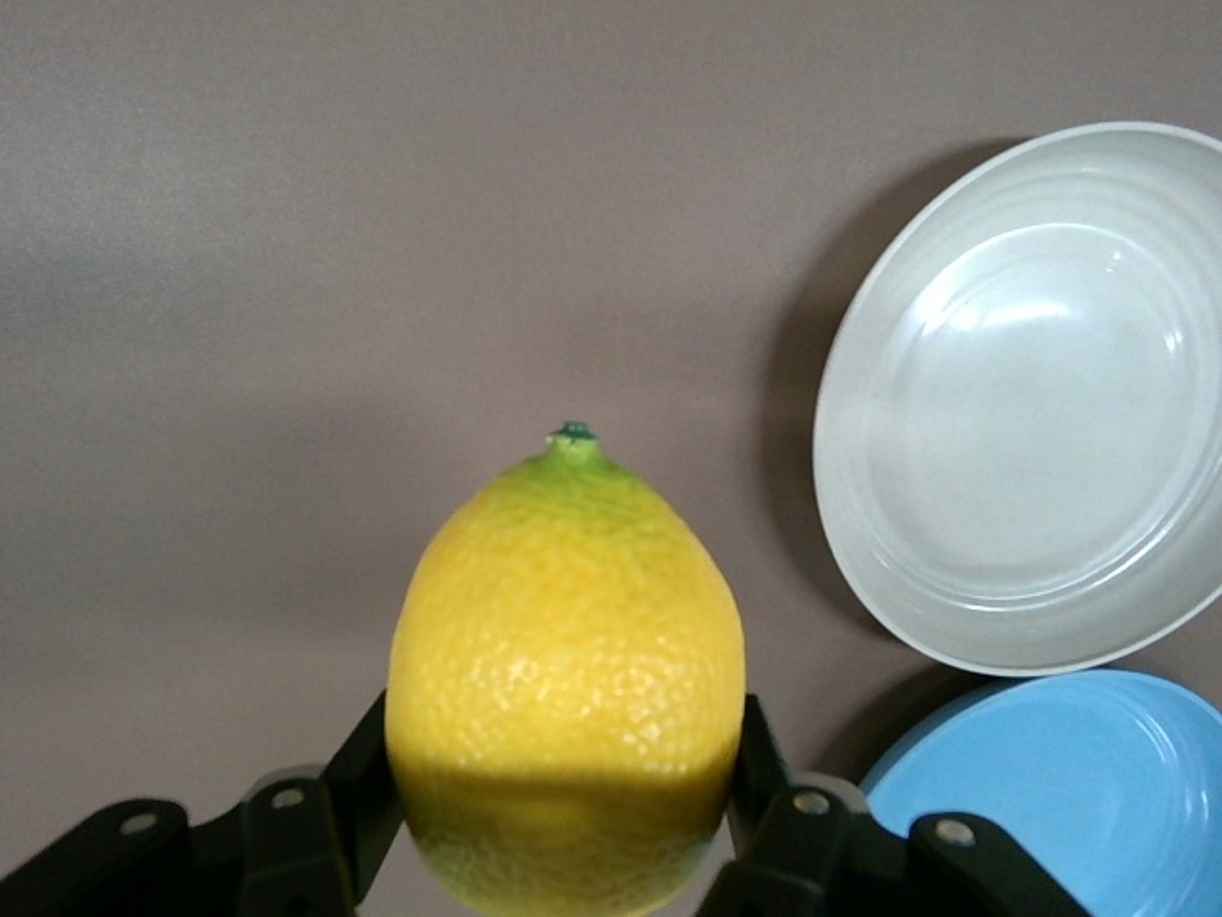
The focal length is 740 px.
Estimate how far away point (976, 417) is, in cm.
28.1
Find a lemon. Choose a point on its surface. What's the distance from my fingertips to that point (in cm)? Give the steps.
Where the fingertips would meet: at (570, 746), depth ≈ 16.4 cm
Lemon: at (566, 686), depth ≈ 10.8 cm
Forward = object depth - fingertip depth = 10.8 - 16.4 = -5.6 cm
Right of the fingertips ≈ 0.3 cm
Down from the fingertips ≈ -3.0 cm
Total distance = √(forward² + right² + down²) = √((-5.6)² + 0.3² + (-3.0)²) = 6.4 cm
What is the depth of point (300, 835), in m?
0.101
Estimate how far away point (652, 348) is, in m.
0.261
